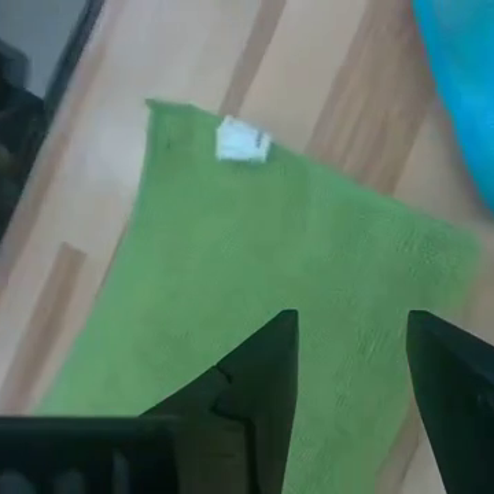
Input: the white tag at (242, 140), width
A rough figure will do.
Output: 16mm
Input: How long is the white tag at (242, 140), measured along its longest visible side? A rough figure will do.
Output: 24mm
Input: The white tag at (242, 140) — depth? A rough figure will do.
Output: 178mm
